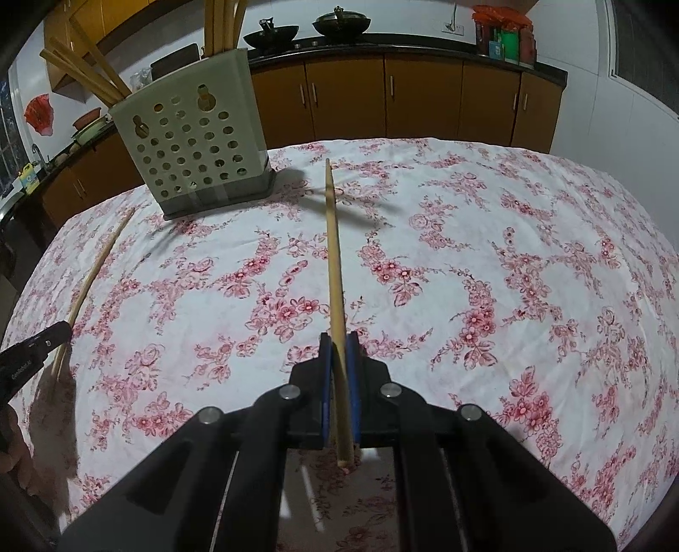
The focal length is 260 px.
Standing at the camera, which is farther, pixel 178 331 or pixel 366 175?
pixel 366 175

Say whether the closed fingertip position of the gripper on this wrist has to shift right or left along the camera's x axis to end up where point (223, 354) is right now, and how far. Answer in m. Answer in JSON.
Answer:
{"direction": "left", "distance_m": 0.068}

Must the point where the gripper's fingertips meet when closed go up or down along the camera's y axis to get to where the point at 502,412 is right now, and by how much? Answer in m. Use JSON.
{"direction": "down", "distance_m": 0.032}

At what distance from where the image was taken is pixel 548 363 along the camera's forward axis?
109mm

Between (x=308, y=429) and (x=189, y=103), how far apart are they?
0.233 m

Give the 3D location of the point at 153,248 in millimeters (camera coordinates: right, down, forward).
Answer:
(-183, -28, 211)

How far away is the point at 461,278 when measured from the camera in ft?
0.516

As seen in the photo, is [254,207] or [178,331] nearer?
[178,331]

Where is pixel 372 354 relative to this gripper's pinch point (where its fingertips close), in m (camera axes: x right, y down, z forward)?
(0.017, 0.004, 0.002)

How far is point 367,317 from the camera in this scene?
0.478 ft

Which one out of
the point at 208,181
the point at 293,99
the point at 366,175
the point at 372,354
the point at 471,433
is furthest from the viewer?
the point at 293,99

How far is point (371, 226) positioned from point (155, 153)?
213 millimetres

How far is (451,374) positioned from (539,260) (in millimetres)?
125

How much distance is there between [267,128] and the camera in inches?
47.14

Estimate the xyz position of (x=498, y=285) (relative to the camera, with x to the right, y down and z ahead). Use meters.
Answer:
(0.107, 0.005, 0.150)

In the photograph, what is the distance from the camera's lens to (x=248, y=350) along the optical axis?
138 mm

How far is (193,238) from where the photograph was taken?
0.212 m

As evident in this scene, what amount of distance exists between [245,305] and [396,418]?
122 millimetres

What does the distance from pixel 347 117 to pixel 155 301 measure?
4.360ft

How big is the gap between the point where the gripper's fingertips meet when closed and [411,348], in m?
0.038

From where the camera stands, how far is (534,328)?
0.125 meters

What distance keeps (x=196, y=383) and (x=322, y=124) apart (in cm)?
137.7

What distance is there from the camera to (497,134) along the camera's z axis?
117.5 centimetres

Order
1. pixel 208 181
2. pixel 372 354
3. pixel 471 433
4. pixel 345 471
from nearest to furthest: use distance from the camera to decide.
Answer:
pixel 471 433 < pixel 345 471 < pixel 372 354 < pixel 208 181

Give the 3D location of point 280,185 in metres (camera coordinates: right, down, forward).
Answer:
(-0.059, -0.094, 0.252)

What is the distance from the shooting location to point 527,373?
0.109 metres

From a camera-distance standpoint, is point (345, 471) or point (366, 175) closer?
point (345, 471)
